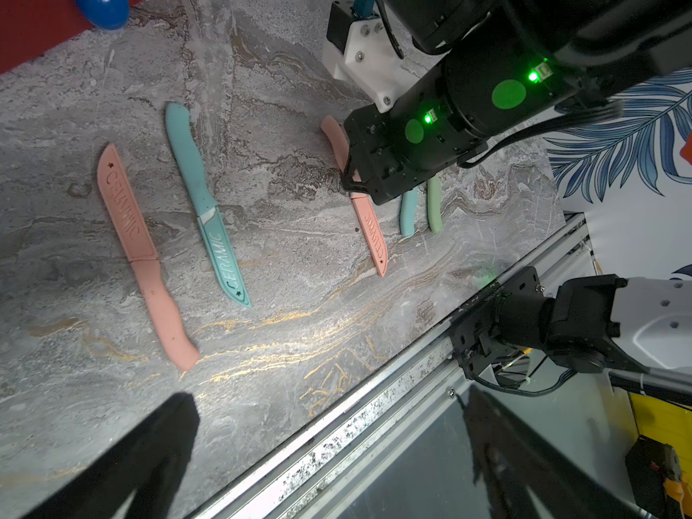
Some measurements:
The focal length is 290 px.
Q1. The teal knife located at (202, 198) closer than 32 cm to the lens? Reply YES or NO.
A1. YES

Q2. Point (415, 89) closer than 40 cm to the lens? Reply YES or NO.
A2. YES

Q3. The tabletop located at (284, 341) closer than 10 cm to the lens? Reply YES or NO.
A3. NO

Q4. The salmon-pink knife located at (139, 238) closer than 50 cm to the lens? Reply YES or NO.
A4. YES

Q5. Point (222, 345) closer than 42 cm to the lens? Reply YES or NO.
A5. YES

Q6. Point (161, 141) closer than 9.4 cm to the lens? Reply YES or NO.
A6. NO

